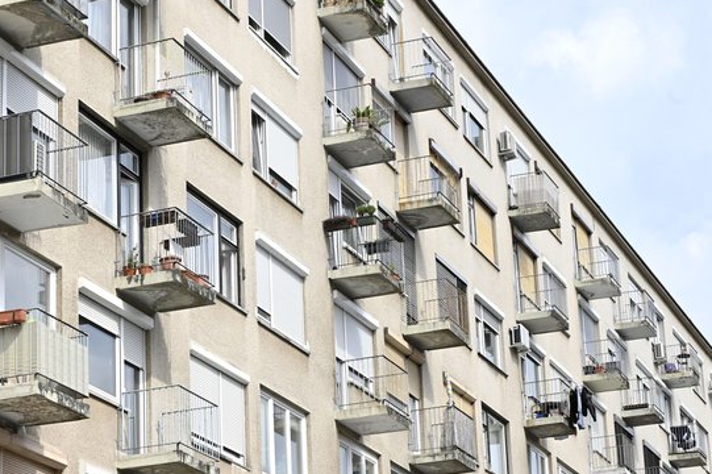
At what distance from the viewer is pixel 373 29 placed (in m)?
39.6

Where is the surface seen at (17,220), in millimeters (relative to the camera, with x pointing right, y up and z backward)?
(-4706, 230, -25531)

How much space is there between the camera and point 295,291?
3513 cm

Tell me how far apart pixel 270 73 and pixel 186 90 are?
5062 mm

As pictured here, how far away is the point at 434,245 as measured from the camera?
43116mm

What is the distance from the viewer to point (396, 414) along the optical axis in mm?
36077

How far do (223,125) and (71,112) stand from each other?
5.87 meters

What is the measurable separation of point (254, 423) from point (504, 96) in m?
21.4

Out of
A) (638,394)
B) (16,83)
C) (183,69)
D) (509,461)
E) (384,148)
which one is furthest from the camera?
(638,394)

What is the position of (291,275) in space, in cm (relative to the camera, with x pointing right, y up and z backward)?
(-123, -74, -3510)

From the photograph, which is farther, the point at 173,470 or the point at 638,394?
the point at 638,394

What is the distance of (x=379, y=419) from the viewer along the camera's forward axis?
117ft

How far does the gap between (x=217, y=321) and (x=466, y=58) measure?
19.3 meters

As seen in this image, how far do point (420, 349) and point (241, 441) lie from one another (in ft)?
32.8

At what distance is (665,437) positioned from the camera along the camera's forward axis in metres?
62.1

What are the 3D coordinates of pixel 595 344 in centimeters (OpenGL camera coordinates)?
(731, -327, -5633)

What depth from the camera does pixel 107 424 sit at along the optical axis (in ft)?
89.7

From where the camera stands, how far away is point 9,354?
23.9 metres

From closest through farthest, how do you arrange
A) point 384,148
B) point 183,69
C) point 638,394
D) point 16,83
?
point 16,83 < point 183,69 < point 384,148 < point 638,394

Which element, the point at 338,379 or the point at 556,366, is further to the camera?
the point at 556,366

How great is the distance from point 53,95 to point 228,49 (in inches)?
274

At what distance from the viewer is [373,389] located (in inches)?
1483

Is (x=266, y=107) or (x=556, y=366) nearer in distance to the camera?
(x=266, y=107)
